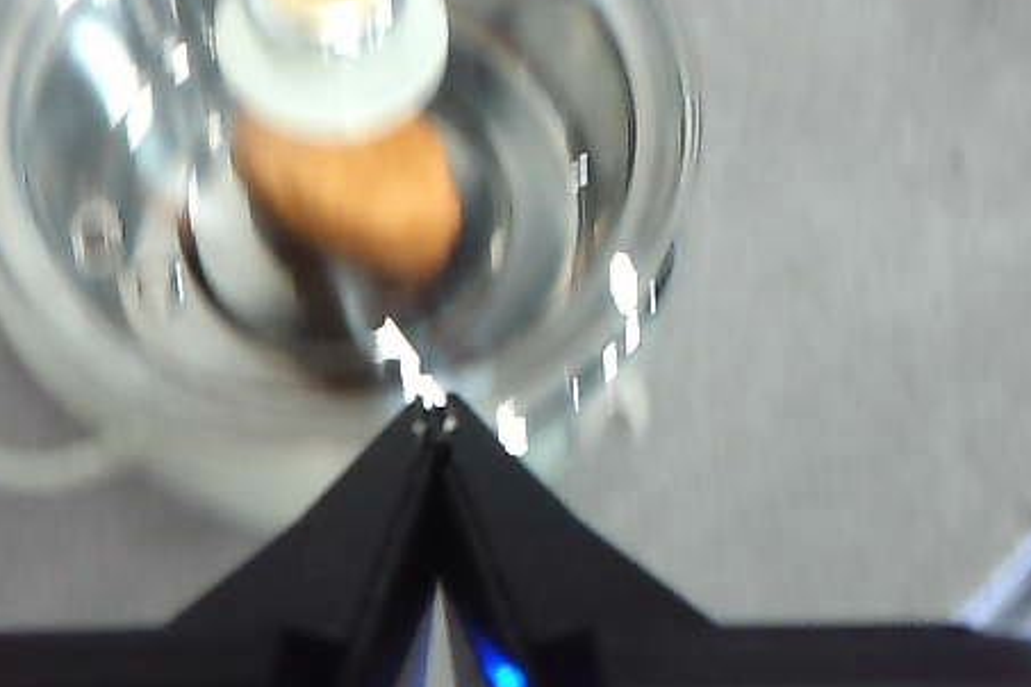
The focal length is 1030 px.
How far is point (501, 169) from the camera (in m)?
0.442
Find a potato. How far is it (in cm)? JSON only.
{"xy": [356, 196], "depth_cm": 36.7}
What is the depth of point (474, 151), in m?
0.448
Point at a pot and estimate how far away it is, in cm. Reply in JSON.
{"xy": [96, 351], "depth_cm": 30.5}
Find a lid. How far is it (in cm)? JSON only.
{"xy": [80, 14], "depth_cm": 36.7}
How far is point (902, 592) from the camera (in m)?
0.417
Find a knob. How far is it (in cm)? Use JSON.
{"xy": [333, 19], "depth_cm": 28.4}
